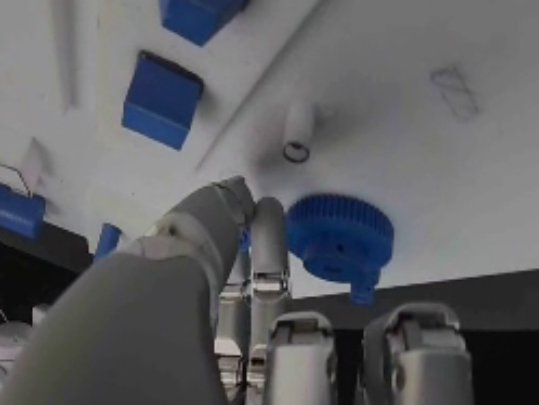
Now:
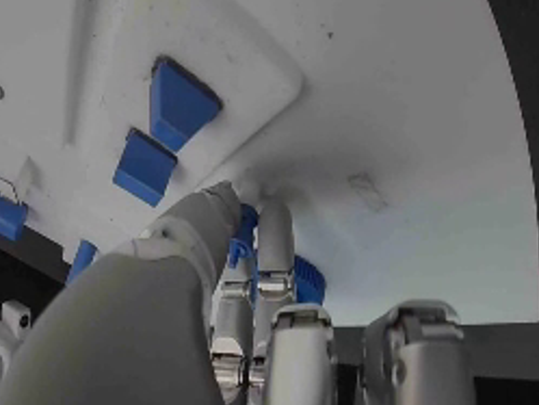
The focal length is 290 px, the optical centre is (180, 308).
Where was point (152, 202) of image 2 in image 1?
[175, 142]
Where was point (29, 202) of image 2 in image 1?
[43, 193]
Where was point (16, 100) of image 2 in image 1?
[3, 64]
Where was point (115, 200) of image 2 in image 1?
[134, 170]
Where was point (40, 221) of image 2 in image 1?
[59, 214]
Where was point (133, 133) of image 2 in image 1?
[142, 57]
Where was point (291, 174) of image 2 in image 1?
[354, 81]
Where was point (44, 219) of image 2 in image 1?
[63, 211]
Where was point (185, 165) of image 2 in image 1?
[214, 89]
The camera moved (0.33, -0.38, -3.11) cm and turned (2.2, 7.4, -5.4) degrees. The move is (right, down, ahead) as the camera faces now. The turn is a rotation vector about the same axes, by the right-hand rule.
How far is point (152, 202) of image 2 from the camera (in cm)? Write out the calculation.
In image 1: (175, 142)
Lens distortion: too large to triangulate
Depth by eye ≈ 11.8 cm
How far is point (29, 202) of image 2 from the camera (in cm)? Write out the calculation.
In image 1: (43, 193)
Lens distortion: too large to triangulate
Depth by eye ≈ 25.6 cm
